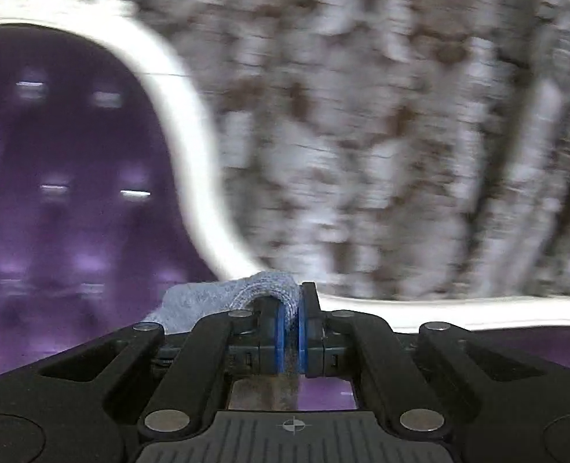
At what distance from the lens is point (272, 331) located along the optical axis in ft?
0.34

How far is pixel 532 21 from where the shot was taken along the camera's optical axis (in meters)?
0.44

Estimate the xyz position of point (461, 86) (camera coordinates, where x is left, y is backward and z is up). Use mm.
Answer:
(-213, -467, 172)

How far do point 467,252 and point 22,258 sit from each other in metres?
0.54

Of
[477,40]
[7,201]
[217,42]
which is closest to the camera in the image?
[7,201]

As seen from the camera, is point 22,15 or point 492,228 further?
point 492,228

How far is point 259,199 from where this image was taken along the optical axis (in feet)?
1.74

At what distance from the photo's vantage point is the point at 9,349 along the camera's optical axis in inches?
16.24

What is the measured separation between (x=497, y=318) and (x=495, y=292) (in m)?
0.04

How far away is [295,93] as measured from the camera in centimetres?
48.4

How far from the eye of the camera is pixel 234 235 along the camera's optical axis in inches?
21.37

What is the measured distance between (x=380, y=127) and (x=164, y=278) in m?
0.33

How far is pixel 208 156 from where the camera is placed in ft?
1.71

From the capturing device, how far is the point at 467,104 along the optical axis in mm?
468

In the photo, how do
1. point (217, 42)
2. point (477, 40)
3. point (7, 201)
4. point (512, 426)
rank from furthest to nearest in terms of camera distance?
1. point (217, 42)
2. point (477, 40)
3. point (7, 201)
4. point (512, 426)

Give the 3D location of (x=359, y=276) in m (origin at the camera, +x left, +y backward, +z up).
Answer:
(-0.101, -0.584, -0.062)

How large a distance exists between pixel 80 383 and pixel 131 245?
426 mm

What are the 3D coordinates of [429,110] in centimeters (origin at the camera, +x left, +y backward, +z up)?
(-18.2, -50.4, 15.0)

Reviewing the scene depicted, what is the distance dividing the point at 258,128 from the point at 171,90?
0.12 meters

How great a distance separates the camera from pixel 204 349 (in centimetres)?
8.6

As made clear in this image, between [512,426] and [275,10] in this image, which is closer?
[512,426]

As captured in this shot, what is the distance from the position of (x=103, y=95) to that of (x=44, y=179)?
119 mm
